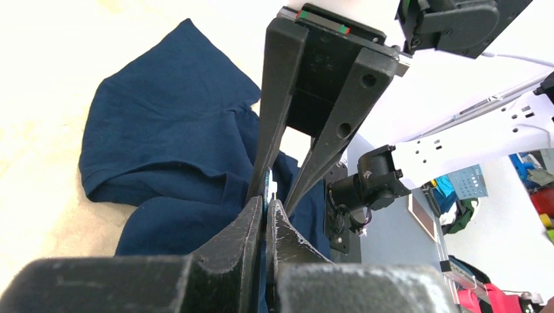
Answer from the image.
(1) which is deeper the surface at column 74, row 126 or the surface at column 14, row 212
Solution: the surface at column 74, row 126
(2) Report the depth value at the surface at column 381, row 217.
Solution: roughly 65.6 cm
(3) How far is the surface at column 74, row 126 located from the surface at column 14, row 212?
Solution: roughly 9.6 cm
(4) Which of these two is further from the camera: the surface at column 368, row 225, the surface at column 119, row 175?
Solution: the surface at column 368, row 225
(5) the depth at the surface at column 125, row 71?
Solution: roughly 34.7 cm
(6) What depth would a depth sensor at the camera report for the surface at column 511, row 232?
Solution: roughly 207.2 cm
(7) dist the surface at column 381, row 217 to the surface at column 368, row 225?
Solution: roughly 7.3 cm
